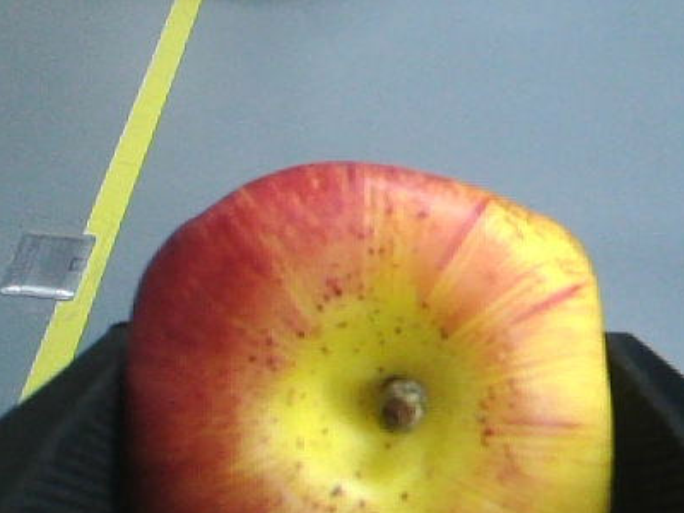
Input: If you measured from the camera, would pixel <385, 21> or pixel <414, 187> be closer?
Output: pixel <414, 187>
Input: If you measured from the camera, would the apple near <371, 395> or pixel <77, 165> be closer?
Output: the apple near <371, 395>
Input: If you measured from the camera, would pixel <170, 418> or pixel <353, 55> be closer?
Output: pixel <170, 418>
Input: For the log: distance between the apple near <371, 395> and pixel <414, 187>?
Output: approximately 3.7 cm
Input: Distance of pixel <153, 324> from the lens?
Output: approximately 10.7 cm
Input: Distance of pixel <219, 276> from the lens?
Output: approximately 10.6 cm
